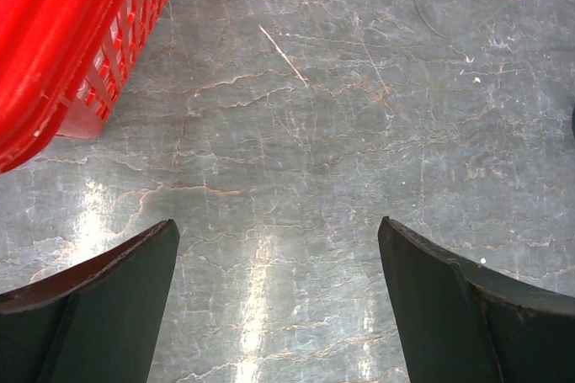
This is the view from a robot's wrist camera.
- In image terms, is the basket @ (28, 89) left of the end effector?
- Yep.
